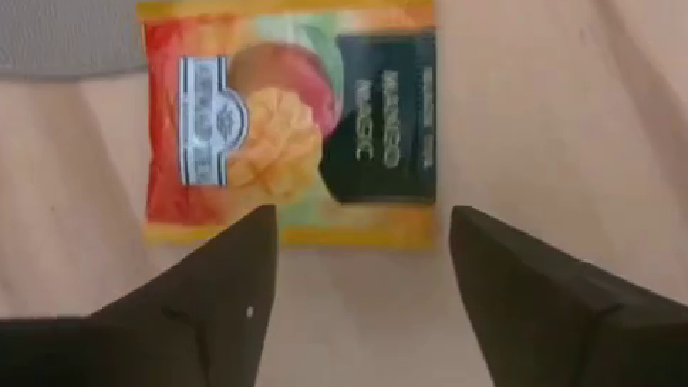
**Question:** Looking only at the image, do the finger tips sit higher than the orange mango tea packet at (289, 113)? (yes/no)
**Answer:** no

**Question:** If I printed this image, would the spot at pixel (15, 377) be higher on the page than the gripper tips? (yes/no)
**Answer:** no

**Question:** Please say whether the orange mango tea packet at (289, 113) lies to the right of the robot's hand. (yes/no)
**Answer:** no

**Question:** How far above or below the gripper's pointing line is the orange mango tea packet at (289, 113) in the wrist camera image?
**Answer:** up 0.02 m

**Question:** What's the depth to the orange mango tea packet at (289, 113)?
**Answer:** about 0.12 m

